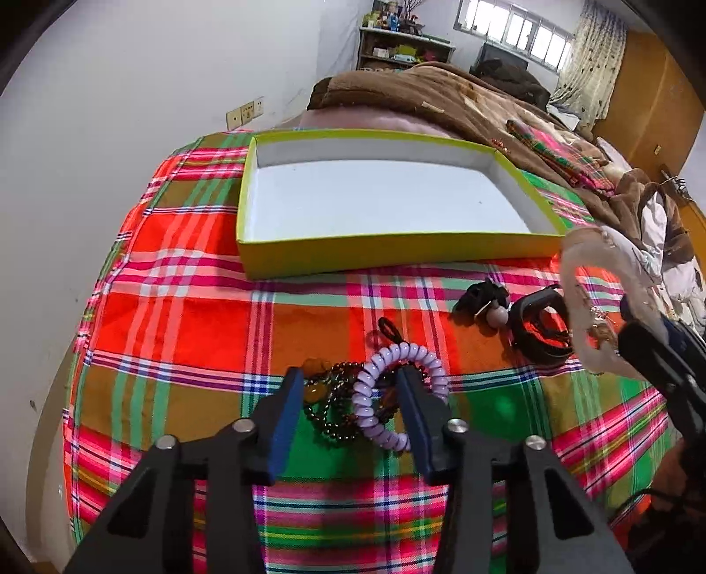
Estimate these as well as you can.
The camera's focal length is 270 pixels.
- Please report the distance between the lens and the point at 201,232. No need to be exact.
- 18 cm.
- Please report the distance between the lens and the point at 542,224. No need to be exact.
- 22 cm.
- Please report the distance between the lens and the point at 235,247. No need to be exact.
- 17 cm.
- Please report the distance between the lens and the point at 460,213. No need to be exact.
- 22 cm.
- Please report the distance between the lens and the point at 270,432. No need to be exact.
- 8 cm.
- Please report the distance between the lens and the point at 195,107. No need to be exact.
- 64 cm.
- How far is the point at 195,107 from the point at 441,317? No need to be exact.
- 103 cm.
